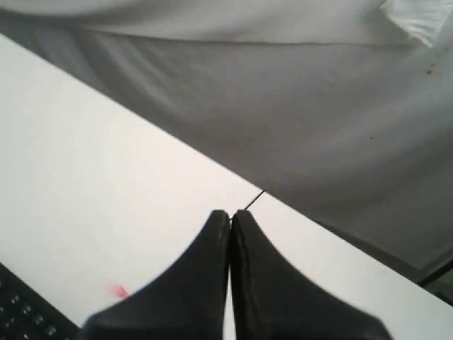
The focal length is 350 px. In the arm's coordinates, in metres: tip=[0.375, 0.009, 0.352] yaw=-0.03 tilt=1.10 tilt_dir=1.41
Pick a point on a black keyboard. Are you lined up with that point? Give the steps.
Black keyboard: at (29, 318)
Spot straight below the gripper: below the image
Error right in the image ≈ -0.131 m
Error up in the image ≈ 0.070 m
Image right, in the arm's axes = (cos(yaw), sin(yaw)) = (cos(-0.03), sin(-0.03)) = (1.000, -0.030)
Image up, in the arm's axes = (-sin(yaw), cos(yaw)) = (0.030, 1.000)
Move = error right × image right + error up × image up = -0.131 × (1.000, -0.030) + 0.070 × (0.030, 1.000) = (-0.129, 0.074) m
New position = tip + move = (0.375, 0.009) + (-0.129, 0.074) = (0.246, 0.083) m
Distance to move = √((-0.129)² + 0.074²) = 0.149 m
Lined up (within 0.02 m)? 0.149 ≥ 0.02, so no
